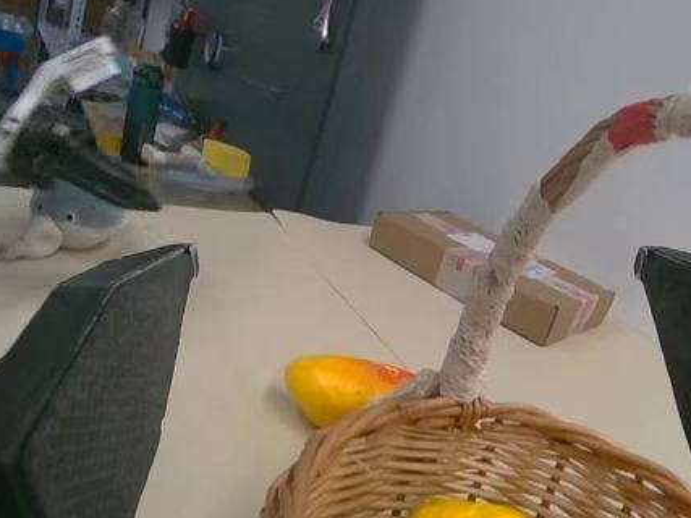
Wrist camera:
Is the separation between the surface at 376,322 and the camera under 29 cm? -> nope
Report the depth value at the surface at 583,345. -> 70.6 cm
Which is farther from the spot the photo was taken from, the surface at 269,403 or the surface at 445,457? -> the surface at 269,403
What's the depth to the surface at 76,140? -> 40.9 cm
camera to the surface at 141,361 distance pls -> 8.1 cm
